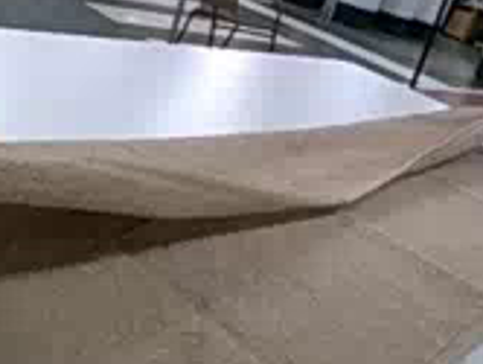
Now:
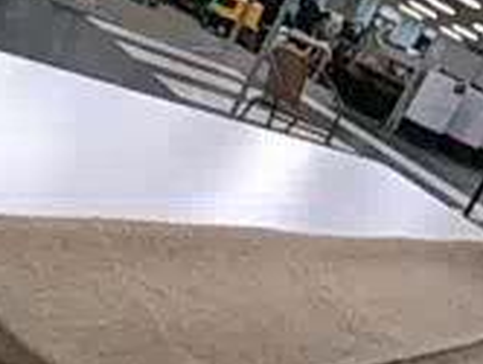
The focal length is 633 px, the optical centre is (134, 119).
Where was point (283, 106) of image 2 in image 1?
[223, 13]
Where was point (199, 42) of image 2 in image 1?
out of view
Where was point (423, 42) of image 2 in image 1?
out of view
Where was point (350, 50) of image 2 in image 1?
out of view
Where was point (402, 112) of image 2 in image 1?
out of view
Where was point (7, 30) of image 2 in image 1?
out of view
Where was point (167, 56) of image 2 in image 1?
out of view
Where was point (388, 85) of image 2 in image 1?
out of view
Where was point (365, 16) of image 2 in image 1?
out of view
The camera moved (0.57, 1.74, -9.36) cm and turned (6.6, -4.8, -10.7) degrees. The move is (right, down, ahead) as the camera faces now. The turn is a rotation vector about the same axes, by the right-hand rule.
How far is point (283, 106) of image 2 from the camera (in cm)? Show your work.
In image 1: (223, 13)
Lens distortion: small
Corrected for the turn = (223, 13) rotated by (-6.6, 4.8, 10.7) degrees = (288, 109)
Shift in x = 288 - 283 = 5 px, too small to triangulate
Estimated depth: about 413.1 cm
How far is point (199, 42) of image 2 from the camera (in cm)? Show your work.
In image 1: out of view, so can't triangulate
Estimated depth: about 698.8 cm
